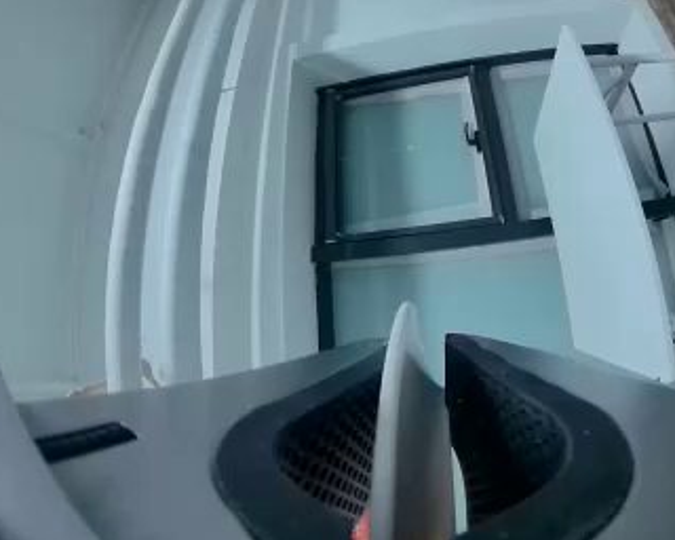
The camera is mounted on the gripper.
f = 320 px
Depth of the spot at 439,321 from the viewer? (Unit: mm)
1371
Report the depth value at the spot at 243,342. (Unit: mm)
1373
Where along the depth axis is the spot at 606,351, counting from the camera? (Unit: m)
0.626
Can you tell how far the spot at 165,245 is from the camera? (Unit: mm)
1098
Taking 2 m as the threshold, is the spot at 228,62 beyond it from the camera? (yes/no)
no
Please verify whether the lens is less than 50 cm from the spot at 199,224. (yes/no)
no
